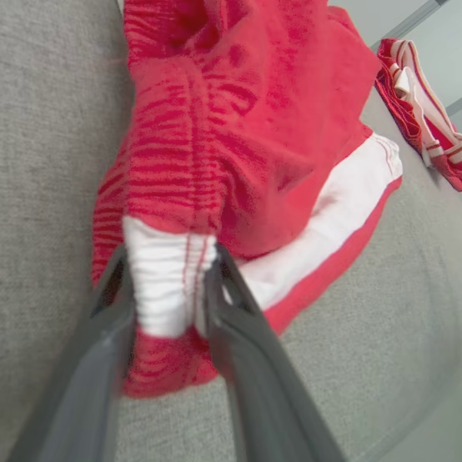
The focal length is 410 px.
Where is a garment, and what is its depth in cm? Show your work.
Pixel: (404, 88)
Opposite edges: (400, 128), (441, 105)
Apparent span = √((441 − 400)² + (128 − 105)²) = 47 px
Actual span ≈ 5.4 cm
Distance = focal length × actual span / apparent span = 410 × 5.4 / 47 = 47.1 cm
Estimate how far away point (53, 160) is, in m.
0.13
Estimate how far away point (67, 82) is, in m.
0.14
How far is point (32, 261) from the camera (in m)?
0.11
